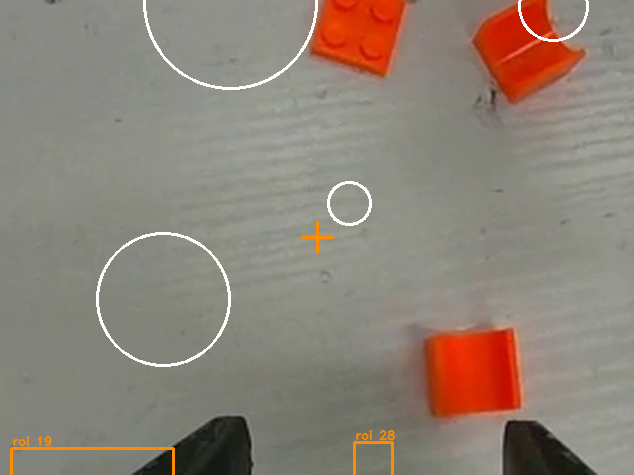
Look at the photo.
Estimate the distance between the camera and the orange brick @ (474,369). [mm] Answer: 167 millimeters.
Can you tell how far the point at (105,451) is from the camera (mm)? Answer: 165 millimeters.
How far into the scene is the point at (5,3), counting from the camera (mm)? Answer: 181 millimeters.
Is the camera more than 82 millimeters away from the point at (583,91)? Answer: Yes.
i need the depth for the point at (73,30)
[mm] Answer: 181 millimeters.
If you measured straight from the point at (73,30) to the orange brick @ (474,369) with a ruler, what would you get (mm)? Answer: 101 millimeters.
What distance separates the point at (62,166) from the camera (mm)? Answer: 175 millimeters.
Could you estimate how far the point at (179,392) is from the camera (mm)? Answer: 168 millimeters.
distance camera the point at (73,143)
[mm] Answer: 176 millimeters.
